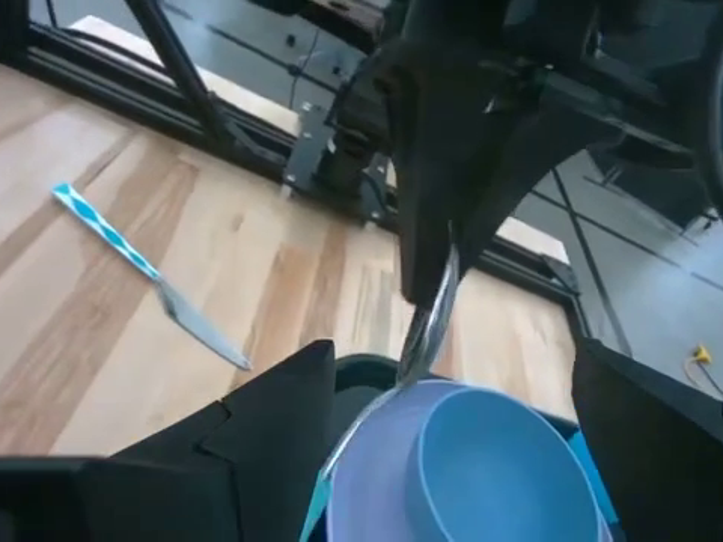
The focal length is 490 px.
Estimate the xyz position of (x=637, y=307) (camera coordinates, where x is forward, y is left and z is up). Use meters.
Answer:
(2.739, -1.631, -0.218)

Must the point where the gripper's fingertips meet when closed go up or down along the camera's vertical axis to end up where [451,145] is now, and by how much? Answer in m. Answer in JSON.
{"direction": "up", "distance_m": 0.057}

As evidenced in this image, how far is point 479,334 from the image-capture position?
1.838 feet

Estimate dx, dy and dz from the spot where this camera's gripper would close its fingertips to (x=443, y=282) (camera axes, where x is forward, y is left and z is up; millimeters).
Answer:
(51, -6, 15)

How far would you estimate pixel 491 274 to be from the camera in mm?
659

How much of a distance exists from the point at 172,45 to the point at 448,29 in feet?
1.514

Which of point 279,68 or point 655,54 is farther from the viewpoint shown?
point 279,68

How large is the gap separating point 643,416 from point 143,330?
1.264 ft

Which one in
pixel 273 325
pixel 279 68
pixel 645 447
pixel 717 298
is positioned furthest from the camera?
pixel 717 298

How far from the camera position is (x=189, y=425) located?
0.068 m

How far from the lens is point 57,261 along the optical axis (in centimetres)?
40.5

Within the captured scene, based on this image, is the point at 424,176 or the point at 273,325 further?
the point at 273,325

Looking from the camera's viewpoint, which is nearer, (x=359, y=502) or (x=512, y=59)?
(x=512, y=59)

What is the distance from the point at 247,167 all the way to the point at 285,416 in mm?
541

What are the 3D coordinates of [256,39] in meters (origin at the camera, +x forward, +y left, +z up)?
(3.086, 0.639, 1.428)

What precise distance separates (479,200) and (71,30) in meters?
0.635

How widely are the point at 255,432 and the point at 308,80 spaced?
318.3cm

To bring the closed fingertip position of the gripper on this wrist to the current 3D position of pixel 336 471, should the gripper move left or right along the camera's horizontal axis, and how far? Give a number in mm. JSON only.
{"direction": "left", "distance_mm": 37}

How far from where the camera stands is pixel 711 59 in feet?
0.422

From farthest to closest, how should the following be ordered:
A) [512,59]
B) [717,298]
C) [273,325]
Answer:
1. [717,298]
2. [273,325]
3. [512,59]

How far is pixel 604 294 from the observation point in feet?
8.785

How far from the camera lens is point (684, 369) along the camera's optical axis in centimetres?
248.3

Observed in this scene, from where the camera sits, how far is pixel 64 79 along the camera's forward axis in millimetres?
541

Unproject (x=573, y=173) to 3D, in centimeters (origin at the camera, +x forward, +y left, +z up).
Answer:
(376.8, -169.2, 77.7)

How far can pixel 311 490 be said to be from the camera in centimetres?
9.0

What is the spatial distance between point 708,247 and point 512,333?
4.435 meters

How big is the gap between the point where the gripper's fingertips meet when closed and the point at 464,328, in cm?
46.4
